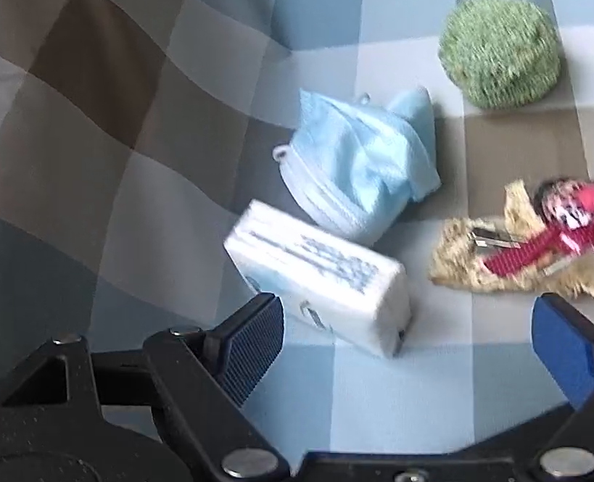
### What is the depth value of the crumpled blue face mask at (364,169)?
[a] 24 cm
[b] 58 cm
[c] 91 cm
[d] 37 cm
a

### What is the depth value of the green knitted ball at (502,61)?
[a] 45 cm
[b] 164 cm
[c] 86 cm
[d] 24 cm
d

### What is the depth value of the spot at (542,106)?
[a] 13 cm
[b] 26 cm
b

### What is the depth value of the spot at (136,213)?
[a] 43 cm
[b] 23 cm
b

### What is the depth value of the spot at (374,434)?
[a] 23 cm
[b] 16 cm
a

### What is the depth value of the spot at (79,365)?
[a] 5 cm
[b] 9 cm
b

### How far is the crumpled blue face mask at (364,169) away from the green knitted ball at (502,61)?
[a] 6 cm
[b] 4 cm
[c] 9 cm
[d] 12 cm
c

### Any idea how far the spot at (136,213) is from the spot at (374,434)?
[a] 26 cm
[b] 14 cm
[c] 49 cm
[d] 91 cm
b

